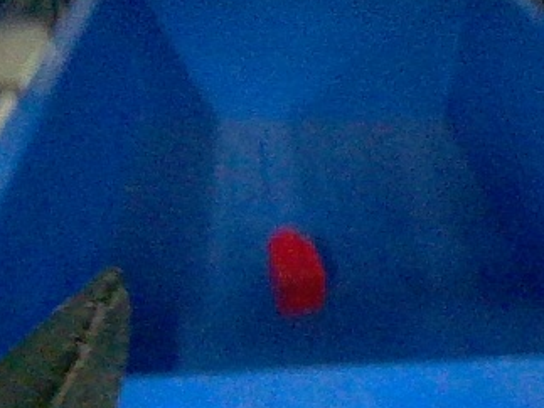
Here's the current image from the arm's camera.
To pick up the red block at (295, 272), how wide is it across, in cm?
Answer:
That'd be about 3.7 cm.
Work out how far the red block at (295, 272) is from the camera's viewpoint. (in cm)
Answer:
Estimated at 45.0 cm.
